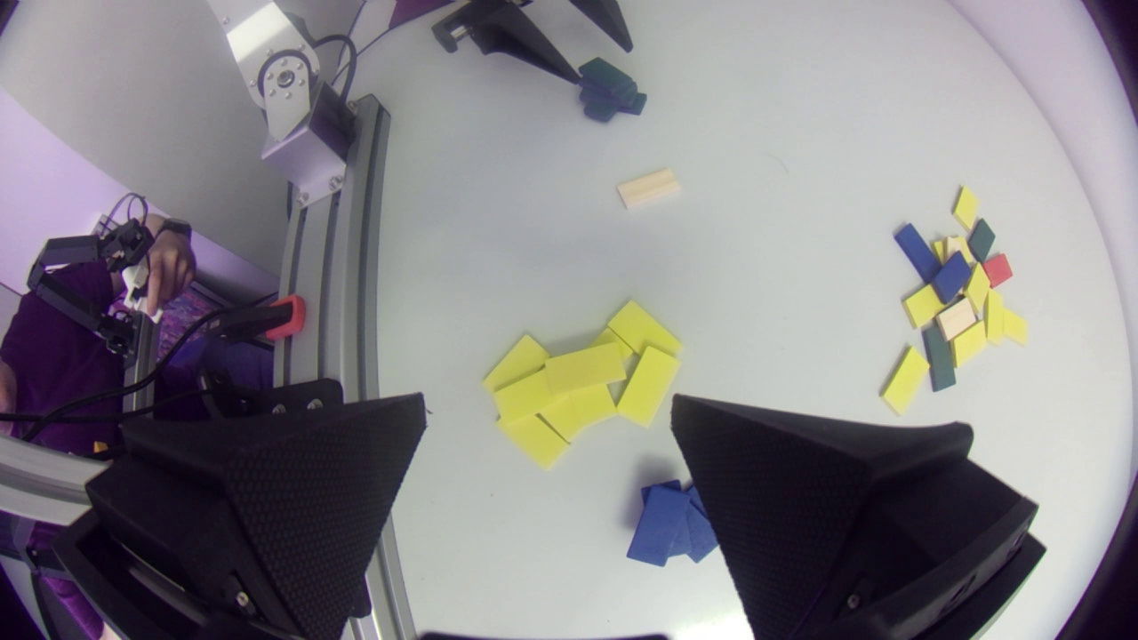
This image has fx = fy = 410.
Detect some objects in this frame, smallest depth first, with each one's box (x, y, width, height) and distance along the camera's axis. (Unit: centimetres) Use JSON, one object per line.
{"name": "blue block", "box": [627, 486, 63, 81], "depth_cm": 18.1}
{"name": "yellow block", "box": [617, 346, 62, 82], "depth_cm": 21.7}
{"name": "yellow block", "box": [545, 343, 81, 53], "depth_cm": 22.0}
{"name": "yellow block", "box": [498, 415, 70, 55], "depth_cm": 22.7}
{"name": "yellow block", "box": [493, 369, 63, 55], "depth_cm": 23.0}
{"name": "yellow block", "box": [607, 301, 75, 56], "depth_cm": 23.5}
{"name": "yellow block", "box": [482, 334, 67, 59], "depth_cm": 24.4}
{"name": "light wooden block", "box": [617, 169, 63, 40], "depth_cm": 26.4}

